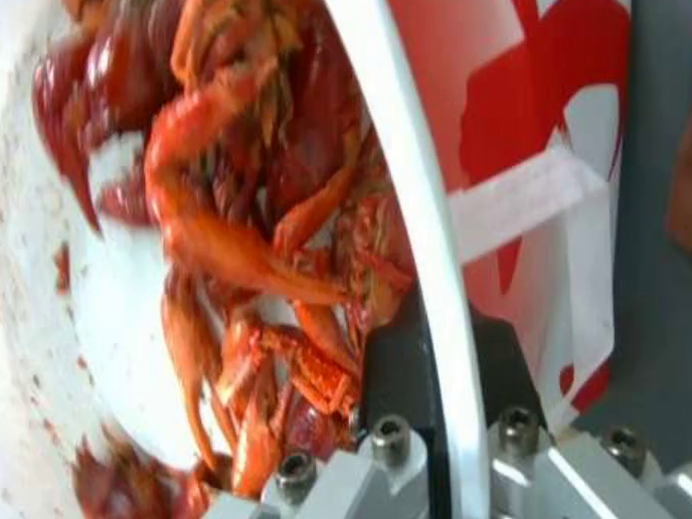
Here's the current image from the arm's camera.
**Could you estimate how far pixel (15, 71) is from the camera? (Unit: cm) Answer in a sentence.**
Relative to the camera, pixel (15, 71) sits at a depth of 18 centimeters.

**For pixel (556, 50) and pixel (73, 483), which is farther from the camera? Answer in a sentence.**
Between pixel (556, 50) and pixel (73, 483), the greater distance from the camera belongs to pixel (556, 50).

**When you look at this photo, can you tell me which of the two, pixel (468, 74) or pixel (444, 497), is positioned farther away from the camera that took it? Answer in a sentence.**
Depth comparison of pixel (468, 74) and pixel (444, 497): the farther is pixel (468, 74).

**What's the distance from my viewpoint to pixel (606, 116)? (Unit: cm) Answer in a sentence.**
Pixel (606, 116) has a depth from the camera of 36 centimeters.

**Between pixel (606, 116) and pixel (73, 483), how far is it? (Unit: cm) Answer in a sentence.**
The distance separating pixel (73, 483) and pixel (606, 116) is roughly 38 centimeters.

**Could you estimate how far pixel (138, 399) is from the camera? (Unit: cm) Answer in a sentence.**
The distance between the lens and pixel (138, 399) is 21 centimeters.

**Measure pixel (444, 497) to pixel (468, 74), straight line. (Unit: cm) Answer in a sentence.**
Going straight from pixel (444, 497) to pixel (468, 74) covers 24 centimeters.

